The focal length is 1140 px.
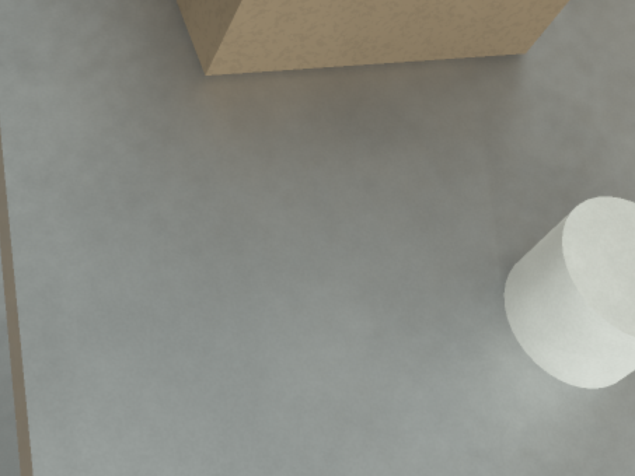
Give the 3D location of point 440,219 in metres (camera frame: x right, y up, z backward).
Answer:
(0.035, 0.005, -0.323)

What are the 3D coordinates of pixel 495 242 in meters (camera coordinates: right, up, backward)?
(0.051, -0.001, -0.326)

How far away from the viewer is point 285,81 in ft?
1.074

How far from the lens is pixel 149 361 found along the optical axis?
26.7 centimetres

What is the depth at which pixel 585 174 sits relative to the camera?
355mm

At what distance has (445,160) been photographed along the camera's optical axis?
1.101ft

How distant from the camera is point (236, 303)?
28.4 centimetres

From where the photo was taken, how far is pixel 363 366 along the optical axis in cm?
28.8

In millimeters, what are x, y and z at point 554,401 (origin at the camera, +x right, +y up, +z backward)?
(63, -44, -306)

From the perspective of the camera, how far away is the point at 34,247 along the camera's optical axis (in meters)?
0.270

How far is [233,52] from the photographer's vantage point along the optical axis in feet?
1.020

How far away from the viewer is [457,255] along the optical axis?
0.319 m
